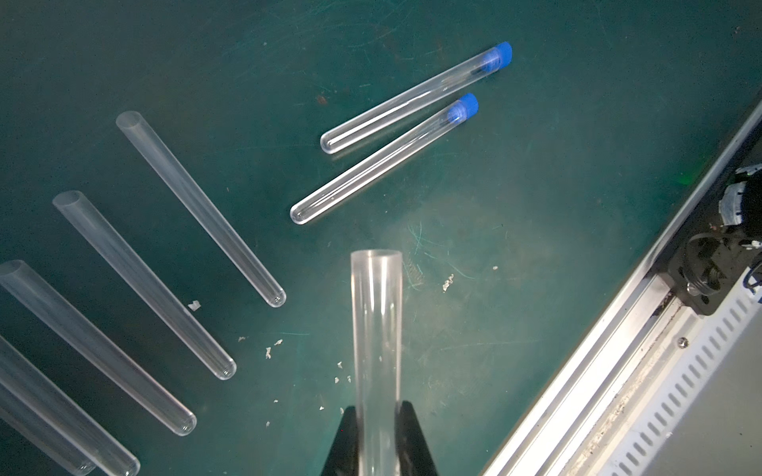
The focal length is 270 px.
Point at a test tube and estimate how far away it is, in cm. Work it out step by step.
Position in the image: (366, 172)
Endpoints: (292, 219), (477, 101)
Apparent size = sqrt((477 - 292)^2 + (219 - 101)^2) = 219 px
Actual size ≈ 16.6 cm
Distance = focal length * actual size / apparent size = 270 * 16.6 / 219 = 20.5 cm
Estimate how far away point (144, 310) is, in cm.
18.3
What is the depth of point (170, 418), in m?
0.187
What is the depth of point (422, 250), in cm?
21.1
